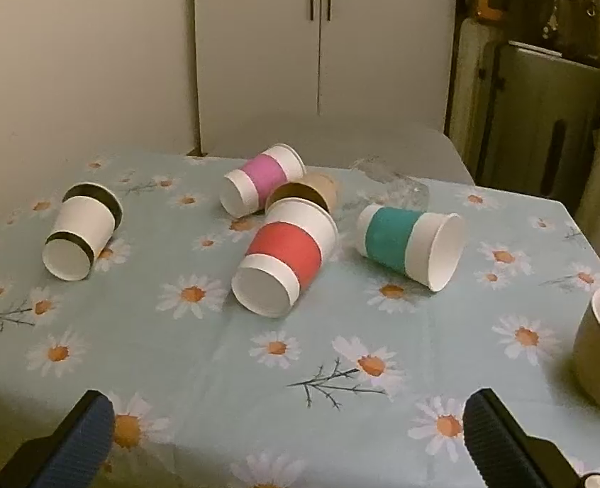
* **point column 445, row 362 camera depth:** 320 mm
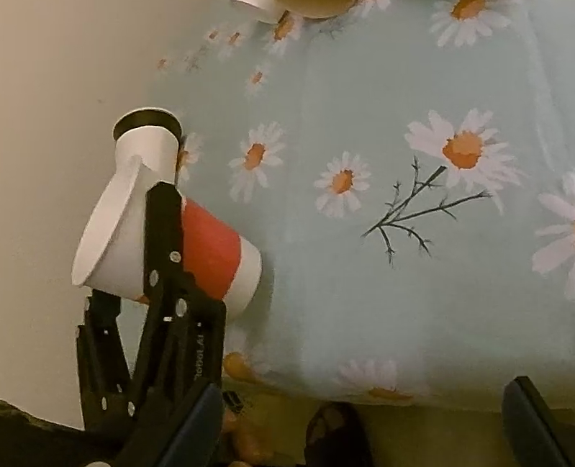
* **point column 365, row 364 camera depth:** 197 mm
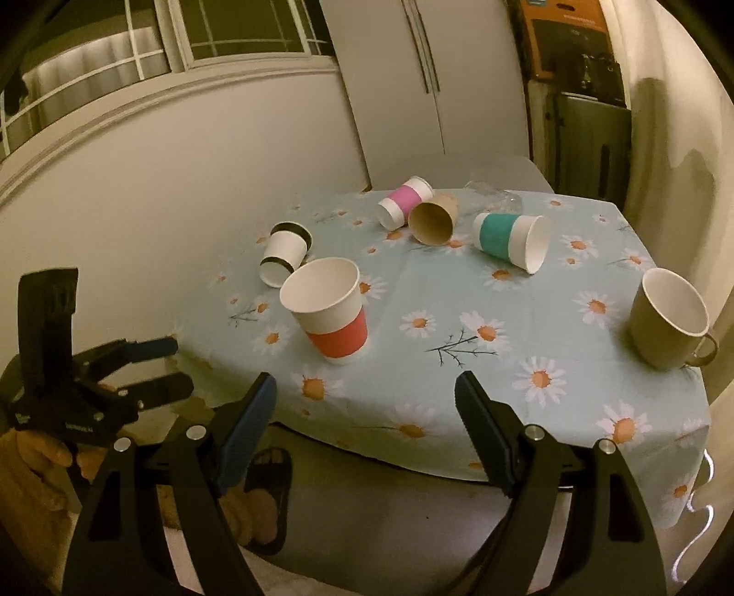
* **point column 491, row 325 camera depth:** 276 mm
